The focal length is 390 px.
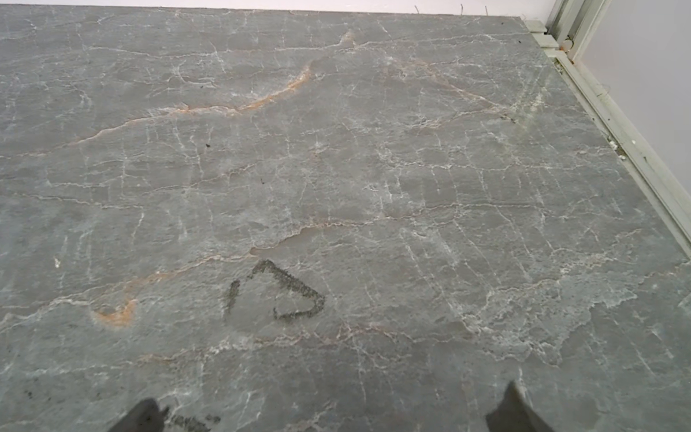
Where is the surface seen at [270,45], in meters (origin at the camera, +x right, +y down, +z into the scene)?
(-0.067, -0.142, 0.335)

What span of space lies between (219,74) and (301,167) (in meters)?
0.119

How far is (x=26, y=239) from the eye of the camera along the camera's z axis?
0.203m

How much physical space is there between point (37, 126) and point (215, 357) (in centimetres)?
20.8

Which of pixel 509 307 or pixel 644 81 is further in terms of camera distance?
pixel 644 81

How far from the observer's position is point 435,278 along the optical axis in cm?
20.7

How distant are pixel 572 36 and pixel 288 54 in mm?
296

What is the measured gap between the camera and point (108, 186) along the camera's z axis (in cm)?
22.8

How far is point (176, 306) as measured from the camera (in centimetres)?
18.7

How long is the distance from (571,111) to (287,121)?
0.709ft

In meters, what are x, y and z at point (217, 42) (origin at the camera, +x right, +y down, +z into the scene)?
(-0.114, -0.144, 0.334)

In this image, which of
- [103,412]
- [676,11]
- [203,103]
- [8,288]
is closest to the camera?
[103,412]

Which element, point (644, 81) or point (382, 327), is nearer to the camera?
point (382, 327)

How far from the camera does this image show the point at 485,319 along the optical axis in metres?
0.195

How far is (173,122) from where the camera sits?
26.5 centimetres

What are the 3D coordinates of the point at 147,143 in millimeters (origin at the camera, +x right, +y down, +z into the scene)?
(-132, -45, 251)

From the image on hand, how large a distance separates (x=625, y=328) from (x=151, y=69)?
13.85 inches

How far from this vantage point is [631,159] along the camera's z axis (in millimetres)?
287

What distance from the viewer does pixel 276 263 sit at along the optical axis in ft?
0.671

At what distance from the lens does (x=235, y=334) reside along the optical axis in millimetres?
181

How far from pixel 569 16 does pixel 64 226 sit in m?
0.475

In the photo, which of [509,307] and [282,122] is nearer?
[509,307]

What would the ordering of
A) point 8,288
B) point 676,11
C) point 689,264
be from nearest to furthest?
point 8,288, point 689,264, point 676,11
